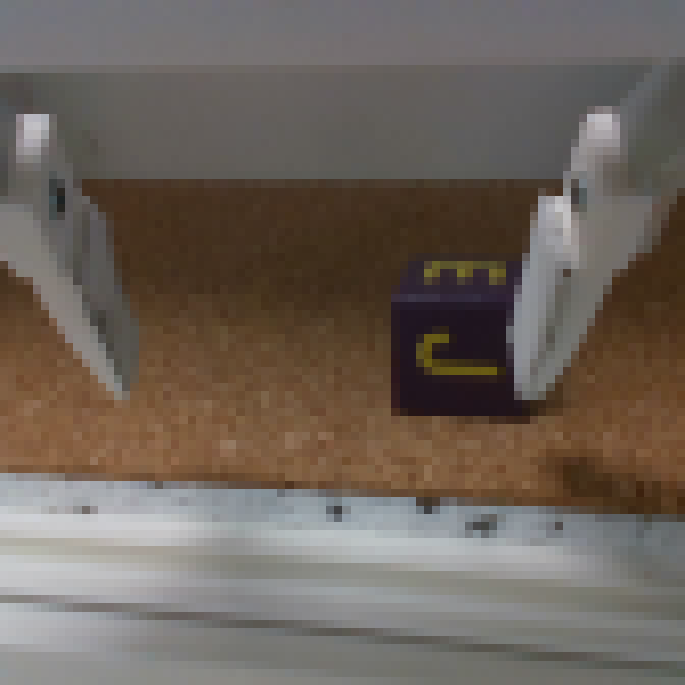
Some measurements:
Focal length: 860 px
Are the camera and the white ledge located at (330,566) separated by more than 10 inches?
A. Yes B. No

B

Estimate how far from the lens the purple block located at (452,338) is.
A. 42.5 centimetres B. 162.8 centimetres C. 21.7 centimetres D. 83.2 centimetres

C

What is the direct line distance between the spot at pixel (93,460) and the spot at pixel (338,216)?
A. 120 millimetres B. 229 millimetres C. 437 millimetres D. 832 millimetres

B

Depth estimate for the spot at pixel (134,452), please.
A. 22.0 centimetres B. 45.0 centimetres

A

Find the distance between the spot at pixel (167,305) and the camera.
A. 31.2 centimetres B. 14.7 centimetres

A

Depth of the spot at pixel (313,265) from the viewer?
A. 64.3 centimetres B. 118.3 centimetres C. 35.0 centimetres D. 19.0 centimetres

C

